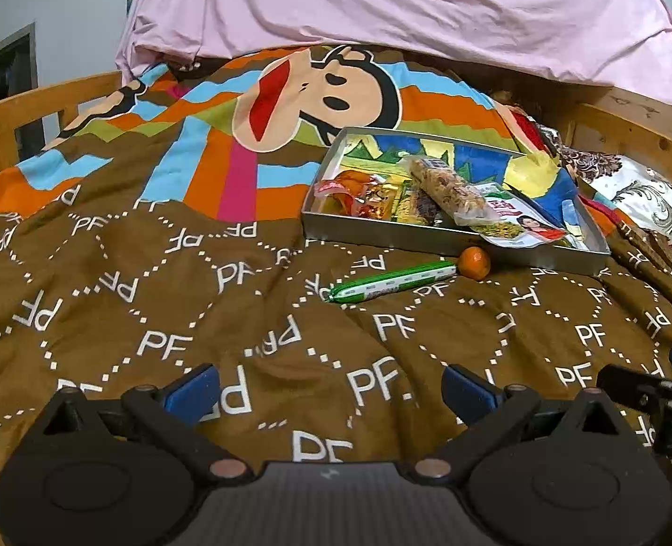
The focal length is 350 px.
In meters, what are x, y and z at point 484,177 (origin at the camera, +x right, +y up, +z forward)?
(0.227, 0.147, 0.485)

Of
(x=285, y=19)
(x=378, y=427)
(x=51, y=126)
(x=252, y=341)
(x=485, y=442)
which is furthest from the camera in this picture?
(x=285, y=19)

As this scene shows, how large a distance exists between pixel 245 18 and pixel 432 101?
0.523 metres

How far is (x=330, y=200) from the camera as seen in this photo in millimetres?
369

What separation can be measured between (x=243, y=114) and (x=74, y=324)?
0.415 metres

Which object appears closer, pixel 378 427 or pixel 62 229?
pixel 378 427

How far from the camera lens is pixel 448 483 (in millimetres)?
53

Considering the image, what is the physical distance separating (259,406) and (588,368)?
0.234 meters

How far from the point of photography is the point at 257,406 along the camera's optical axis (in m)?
0.173

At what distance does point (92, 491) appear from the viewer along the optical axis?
1.58 inches

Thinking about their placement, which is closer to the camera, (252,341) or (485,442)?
(485,442)

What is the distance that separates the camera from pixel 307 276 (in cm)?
28.5

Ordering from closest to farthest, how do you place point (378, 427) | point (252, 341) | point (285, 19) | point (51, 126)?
point (378, 427) → point (252, 341) → point (51, 126) → point (285, 19)

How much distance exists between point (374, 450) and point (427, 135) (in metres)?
0.481

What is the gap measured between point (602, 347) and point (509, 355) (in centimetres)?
10.0

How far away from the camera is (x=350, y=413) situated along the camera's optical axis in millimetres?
180

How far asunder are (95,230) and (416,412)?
0.275m

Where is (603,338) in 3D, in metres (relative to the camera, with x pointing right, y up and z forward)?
(0.232, -0.055, 0.233)

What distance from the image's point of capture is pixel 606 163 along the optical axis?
18.60 inches

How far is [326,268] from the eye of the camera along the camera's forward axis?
318 mm

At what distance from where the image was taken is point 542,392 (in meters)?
0.199

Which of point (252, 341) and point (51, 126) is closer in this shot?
point (252, 341)

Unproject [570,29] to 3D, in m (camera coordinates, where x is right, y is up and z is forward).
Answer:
(0.533, 0.558, 0.506)
